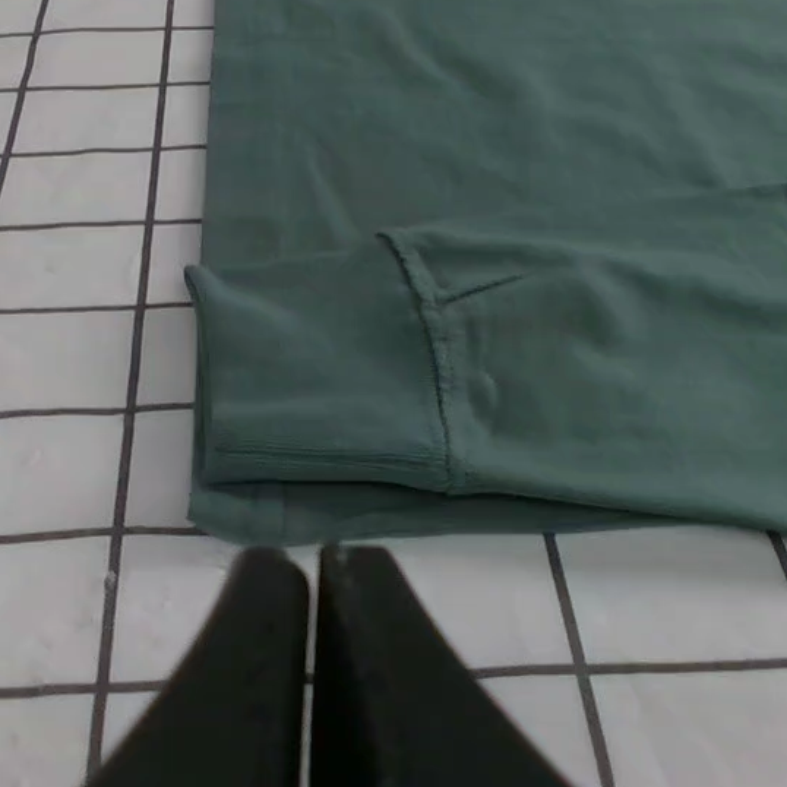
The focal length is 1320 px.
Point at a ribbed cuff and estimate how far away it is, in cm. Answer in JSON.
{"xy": [319, 386], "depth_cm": 32.6}
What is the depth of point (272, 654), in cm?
9.4
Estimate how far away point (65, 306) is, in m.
0.353
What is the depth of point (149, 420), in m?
0.319
